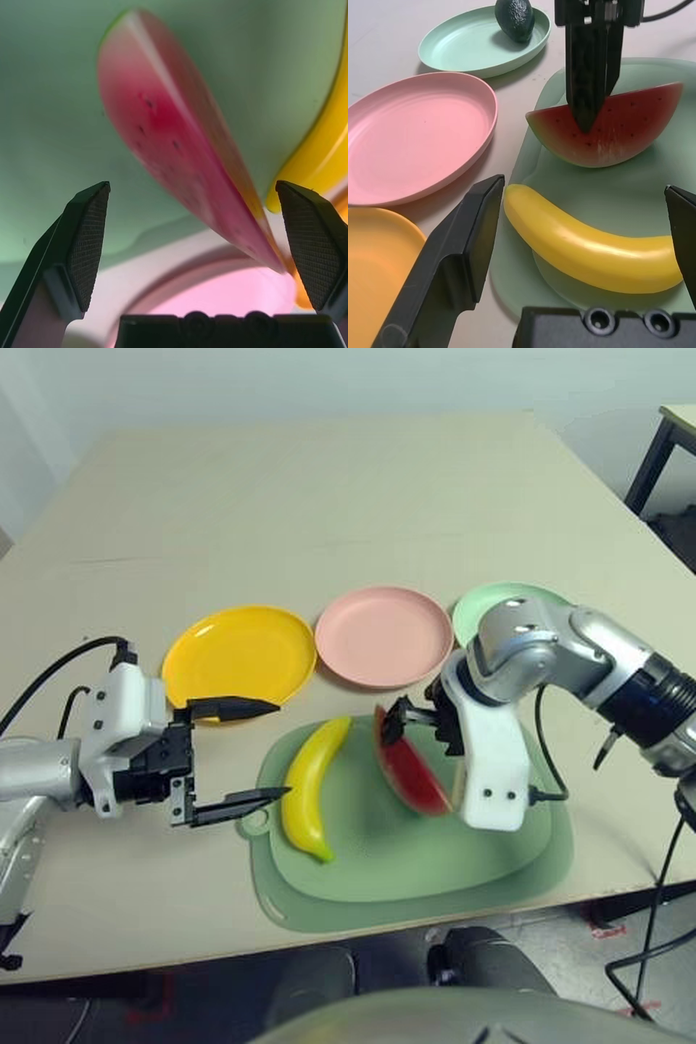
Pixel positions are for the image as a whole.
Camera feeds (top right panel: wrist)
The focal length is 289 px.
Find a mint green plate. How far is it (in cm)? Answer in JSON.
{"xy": [467, 48], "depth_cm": 44.9}
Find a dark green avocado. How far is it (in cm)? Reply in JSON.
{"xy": [514, 18], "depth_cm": 41.6}
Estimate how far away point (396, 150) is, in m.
0.318
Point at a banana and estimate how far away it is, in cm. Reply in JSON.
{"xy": [590, 251], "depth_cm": 18.0}
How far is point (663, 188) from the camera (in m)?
0.247
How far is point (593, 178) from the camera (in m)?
0.264
